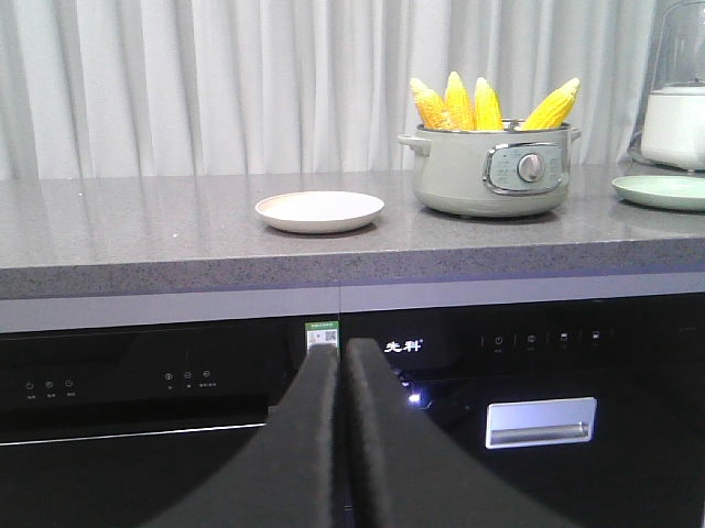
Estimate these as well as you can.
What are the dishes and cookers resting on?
They are on a grey speckled countertop.
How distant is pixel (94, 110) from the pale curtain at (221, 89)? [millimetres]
281
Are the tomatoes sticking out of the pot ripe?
Those aren't tomatoes; the pot has yellow corn cobs sticking out of it.
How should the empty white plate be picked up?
Grip it by the rim and keep it level.
